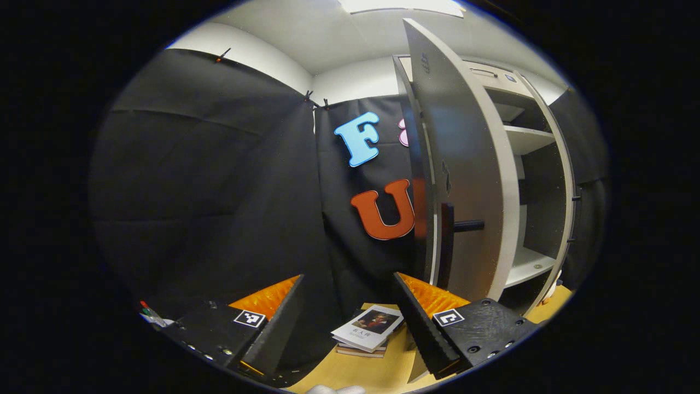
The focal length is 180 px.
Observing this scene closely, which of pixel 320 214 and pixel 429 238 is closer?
pixel 429 238

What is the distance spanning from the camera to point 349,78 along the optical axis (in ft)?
4.49

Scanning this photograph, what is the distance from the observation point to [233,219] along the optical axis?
508 mm

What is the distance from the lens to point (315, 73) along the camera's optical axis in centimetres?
151.9

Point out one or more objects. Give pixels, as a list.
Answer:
- shelves [528, 139]

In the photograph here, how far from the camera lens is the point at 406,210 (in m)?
0.86

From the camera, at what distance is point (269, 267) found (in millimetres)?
614

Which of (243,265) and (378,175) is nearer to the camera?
(243,265)

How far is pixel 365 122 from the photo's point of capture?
0.92m

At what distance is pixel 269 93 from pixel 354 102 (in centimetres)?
53.2

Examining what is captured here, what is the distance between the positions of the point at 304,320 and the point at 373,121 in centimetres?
131.1

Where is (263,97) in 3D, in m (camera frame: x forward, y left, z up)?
(0.592, 0.386, 0.523)

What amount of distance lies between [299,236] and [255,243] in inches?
9.58

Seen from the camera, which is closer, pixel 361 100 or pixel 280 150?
pixel 280 150

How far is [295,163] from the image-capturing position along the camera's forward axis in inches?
31.62

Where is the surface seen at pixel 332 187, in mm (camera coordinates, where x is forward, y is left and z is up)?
(964, 95, 74)

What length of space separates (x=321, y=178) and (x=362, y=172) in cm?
23.5

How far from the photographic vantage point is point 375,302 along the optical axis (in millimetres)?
937
